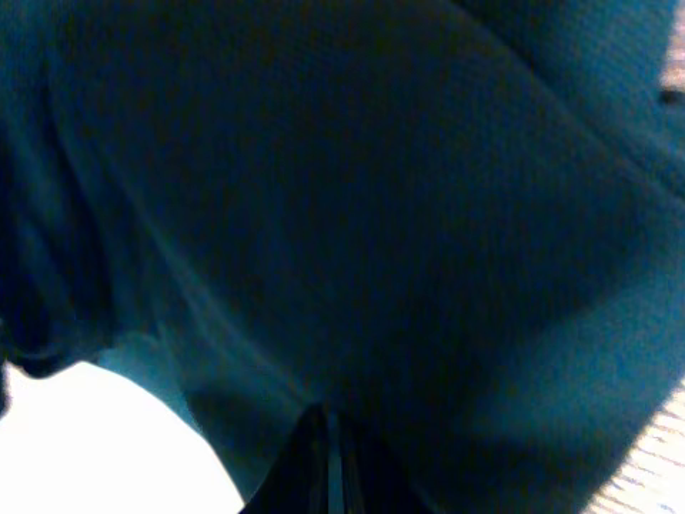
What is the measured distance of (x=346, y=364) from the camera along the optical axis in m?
0.096

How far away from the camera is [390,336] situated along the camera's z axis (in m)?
0.090

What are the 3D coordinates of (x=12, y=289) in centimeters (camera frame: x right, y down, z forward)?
(-11.0, 1.1, 15.4)

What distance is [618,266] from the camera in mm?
68

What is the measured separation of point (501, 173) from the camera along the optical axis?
0.245 ft

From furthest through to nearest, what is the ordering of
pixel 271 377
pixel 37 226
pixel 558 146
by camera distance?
pixel 37 226 > pixel 271 377 > pixel 558 146

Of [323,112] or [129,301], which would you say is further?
[129,301]

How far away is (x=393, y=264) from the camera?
0.288 ft

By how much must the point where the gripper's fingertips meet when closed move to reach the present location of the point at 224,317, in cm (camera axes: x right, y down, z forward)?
(-2.9, -2.0, 1.9)

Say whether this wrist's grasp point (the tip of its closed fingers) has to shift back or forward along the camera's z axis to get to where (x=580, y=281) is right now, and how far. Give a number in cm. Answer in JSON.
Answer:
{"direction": "back", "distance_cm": 2.4}

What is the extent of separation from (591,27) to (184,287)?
109mm

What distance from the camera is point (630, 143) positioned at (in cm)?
6.9

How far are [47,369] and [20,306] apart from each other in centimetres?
2.9

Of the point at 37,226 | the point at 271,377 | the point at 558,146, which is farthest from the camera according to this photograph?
the point at 37,226

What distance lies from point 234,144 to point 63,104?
2.78 inches

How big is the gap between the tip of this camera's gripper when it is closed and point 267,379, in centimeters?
2.7

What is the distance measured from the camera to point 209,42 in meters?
0.099

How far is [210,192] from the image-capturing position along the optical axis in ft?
0.362

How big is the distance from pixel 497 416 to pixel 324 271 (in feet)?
0.140

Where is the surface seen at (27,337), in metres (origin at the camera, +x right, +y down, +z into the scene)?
(-0.108, 0.028, 0.159)

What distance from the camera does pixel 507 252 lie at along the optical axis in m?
0.076

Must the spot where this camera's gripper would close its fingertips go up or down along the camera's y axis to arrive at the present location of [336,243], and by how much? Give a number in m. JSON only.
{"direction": "up", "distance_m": 0.037}

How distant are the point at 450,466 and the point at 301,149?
6.9 centimetres

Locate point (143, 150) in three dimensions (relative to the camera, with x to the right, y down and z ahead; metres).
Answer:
(-0.052, -0.028, 0.121)

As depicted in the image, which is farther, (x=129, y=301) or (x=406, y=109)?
(x=129, y=301)

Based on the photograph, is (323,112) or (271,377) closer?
(323,112)

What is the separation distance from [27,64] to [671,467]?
18.8 cm
